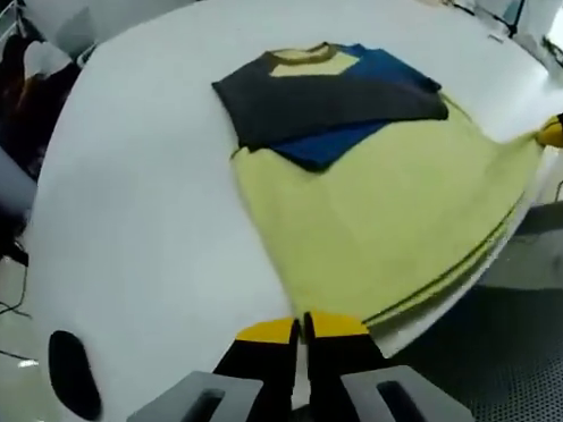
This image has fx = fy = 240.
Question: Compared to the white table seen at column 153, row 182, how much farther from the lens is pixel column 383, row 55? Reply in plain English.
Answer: I'd say 0.105 m.

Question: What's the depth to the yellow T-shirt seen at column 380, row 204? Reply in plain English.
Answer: Roughly 0.216 m.

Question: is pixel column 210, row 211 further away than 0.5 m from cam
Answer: no

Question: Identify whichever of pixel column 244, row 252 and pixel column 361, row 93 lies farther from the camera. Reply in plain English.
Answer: Pixel column 361, row 93 is further.

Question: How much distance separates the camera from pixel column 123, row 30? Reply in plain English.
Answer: I'd say 1.330 m.

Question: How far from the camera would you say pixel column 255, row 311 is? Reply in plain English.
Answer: The camera is 0.181 m from pixel column 255, row 311.

